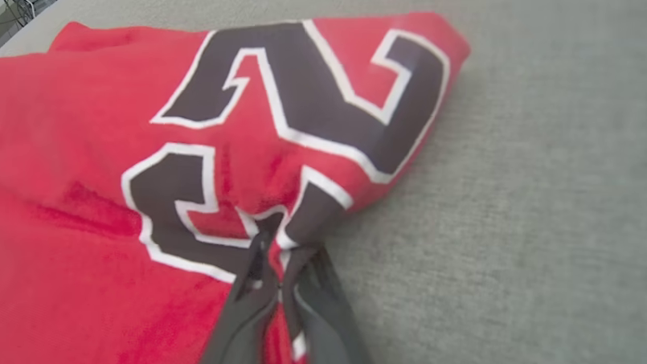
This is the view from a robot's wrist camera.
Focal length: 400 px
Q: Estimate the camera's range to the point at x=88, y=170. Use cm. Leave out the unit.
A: 12.0
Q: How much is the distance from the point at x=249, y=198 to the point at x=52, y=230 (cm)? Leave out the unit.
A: 7.6
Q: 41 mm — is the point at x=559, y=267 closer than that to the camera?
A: No.
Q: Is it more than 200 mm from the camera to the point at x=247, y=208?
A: No.
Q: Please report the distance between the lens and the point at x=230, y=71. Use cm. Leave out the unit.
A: 11.6
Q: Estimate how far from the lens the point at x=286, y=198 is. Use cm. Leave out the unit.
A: 9.5
